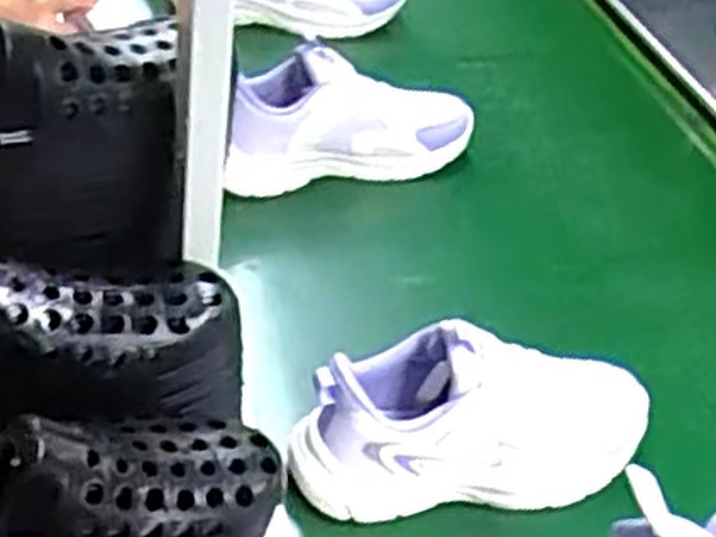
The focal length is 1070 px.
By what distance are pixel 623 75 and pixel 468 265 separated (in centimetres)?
35.0

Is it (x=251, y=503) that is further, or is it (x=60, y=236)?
(x=60, y=236)

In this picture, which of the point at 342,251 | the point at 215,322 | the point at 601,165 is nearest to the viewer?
the point at 215,322

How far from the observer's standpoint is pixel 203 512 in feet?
1.562

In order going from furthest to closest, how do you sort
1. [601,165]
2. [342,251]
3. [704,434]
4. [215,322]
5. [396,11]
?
[396,11] > [601,165] > [342,251] > [704,434] > [215,322]

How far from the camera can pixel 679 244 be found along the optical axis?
1009 mm

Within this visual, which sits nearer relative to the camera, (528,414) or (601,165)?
(528,414)

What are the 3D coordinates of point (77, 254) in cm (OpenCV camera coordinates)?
(-15.9, -0.8, 60.2)

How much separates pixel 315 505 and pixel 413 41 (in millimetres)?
623

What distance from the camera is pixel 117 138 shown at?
56.2 centimetres

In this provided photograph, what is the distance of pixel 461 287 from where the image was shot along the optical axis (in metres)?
0.881

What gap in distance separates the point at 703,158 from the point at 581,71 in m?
0.154

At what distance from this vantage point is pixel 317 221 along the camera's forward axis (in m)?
0.944

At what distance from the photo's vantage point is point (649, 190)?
1.061 meters

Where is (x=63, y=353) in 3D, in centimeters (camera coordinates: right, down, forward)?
(-14.2, 4.1, 51.2)

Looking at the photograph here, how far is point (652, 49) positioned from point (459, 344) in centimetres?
61.5

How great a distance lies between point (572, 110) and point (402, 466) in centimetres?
55.8

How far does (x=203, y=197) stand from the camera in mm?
559

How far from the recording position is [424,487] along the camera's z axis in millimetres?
705

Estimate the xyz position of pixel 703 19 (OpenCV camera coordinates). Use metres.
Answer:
(0.435, -0.314, 1.385)

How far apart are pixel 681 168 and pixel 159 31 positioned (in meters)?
0.659

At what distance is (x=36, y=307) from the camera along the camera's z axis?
19.94 inches

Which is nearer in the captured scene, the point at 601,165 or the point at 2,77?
the point at 2,77
